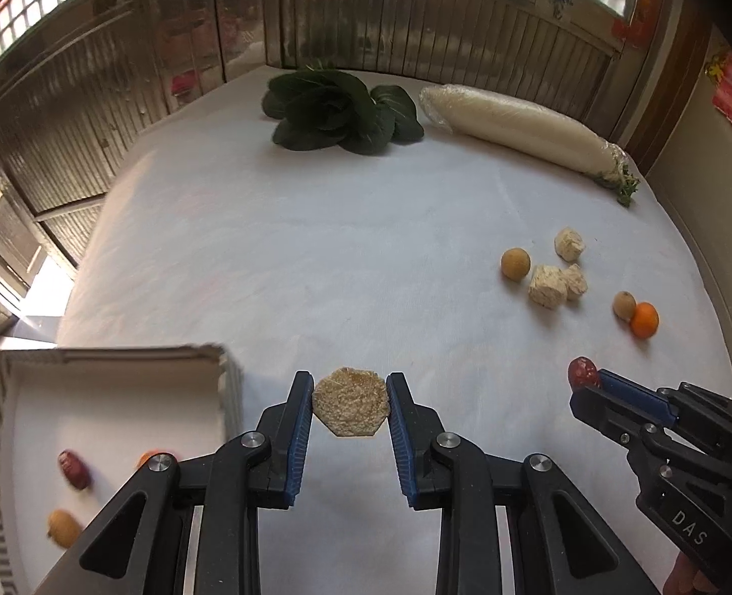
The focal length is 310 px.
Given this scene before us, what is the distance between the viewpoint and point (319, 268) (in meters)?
0.209

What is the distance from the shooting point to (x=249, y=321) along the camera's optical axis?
18.3 cm

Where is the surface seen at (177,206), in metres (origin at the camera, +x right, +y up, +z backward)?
(-0.167, 0.084, -0.233)

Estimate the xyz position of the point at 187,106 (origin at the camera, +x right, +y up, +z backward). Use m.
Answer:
(-0.257, 0.287, -0.337)

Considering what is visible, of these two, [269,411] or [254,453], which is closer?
[254,453]

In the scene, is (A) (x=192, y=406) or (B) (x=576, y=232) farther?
(B) (x=576, y=232)

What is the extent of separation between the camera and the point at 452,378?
0.176 meters

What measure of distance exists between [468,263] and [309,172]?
160 millimetres

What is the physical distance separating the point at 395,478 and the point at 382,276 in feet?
0.418

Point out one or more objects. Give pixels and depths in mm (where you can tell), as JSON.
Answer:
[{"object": "red date", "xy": [73, 469]}, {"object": "long plastic-wrapped white radish", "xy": [519, 126], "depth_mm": 291}, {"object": "white box", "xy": [115, 409], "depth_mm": 138}, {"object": "beige hexagonal crumbly cake", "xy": [351, 402], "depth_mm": 105}, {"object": "table", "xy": [302, 262], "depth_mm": 209}, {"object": "yellow-brown fruit", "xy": [63, 527]}]

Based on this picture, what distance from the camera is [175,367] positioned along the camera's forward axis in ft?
0.479

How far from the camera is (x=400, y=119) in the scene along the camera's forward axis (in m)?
0.295

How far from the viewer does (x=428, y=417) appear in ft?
0.294

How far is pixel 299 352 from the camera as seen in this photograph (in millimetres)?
176

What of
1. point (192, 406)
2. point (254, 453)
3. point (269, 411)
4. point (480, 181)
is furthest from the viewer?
point (480, 181)

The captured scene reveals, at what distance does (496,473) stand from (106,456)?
0.683 feet

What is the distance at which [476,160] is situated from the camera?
0.302m

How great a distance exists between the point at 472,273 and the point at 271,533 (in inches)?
8.36
